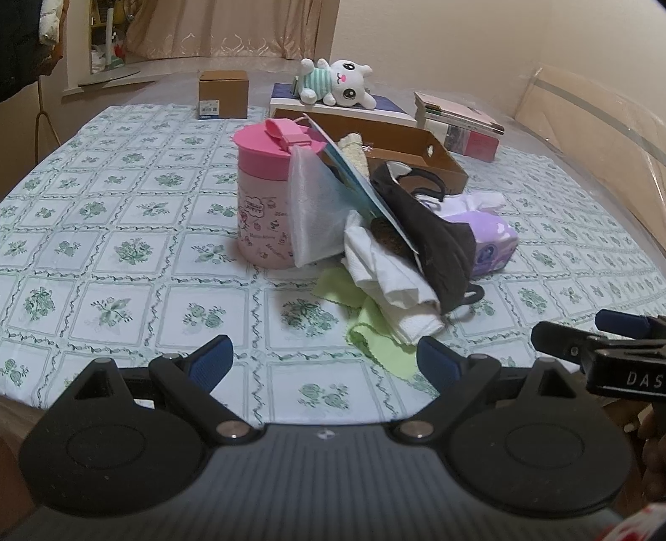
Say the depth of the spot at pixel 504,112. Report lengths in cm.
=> 157.2 cm.
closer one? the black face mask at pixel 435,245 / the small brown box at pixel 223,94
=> The black face mask.
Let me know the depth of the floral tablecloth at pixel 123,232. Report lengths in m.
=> 0.325 m.
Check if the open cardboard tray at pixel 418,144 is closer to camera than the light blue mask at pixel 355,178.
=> No.
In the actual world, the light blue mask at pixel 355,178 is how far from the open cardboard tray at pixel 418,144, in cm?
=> 43.1 cm.
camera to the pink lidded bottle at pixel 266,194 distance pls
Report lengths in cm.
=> 27.9 cm.
